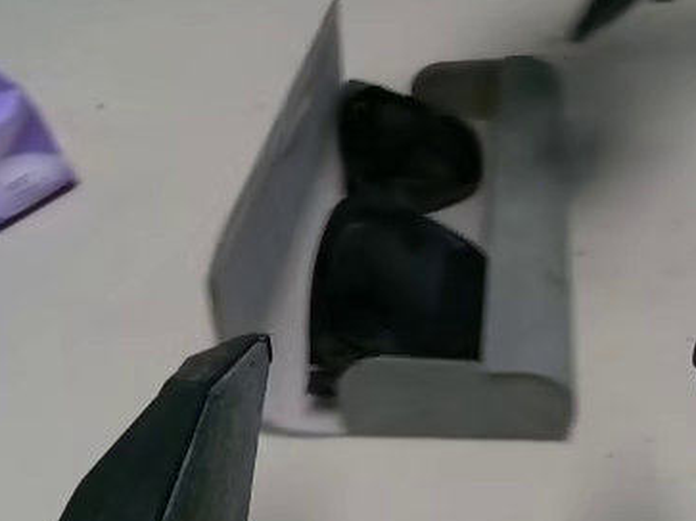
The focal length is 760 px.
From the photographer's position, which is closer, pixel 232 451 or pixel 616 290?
pixel 232 451

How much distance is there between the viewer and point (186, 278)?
9.97 inches

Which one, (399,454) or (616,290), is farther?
(616,290)

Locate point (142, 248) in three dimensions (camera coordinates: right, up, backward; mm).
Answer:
(-71, 4, -271)

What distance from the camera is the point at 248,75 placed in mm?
361

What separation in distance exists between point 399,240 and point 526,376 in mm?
61

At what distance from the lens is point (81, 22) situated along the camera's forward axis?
17.93 inches

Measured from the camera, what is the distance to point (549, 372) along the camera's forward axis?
16.5cm

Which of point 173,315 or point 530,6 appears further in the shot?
point 530,6

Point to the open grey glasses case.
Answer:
(524, 255)

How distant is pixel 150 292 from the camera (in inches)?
9.91

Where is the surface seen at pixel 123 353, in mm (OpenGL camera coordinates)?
(-67, -28, -232)

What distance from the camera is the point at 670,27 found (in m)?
0.319

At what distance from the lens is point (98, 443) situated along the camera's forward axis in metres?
0.207

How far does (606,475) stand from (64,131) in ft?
0.935

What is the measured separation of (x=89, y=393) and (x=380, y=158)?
12.0 cm

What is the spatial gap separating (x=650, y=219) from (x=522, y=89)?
63 mm

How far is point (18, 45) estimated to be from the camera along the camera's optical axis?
0.447m
